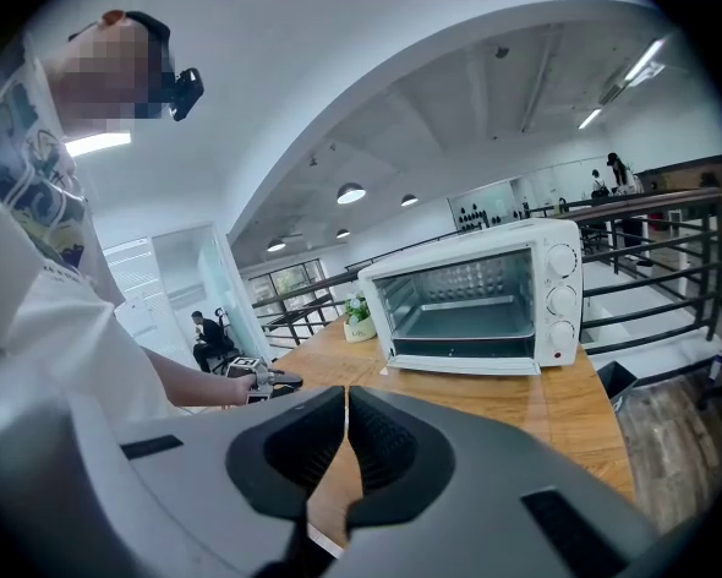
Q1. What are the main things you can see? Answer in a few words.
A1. Toaster oven, potted plant, wooden table, railing, people, ceiling lights

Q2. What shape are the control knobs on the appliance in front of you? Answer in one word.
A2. Round

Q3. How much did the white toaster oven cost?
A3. I can't tell the oven's price from this photo.

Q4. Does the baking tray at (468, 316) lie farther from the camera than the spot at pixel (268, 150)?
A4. No.

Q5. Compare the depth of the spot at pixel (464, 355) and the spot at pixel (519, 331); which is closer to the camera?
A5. The spot at pixel (519, 331).

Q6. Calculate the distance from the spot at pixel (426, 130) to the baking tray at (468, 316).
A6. 4431 mm.

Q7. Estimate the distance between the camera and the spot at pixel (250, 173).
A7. 1732 mm.

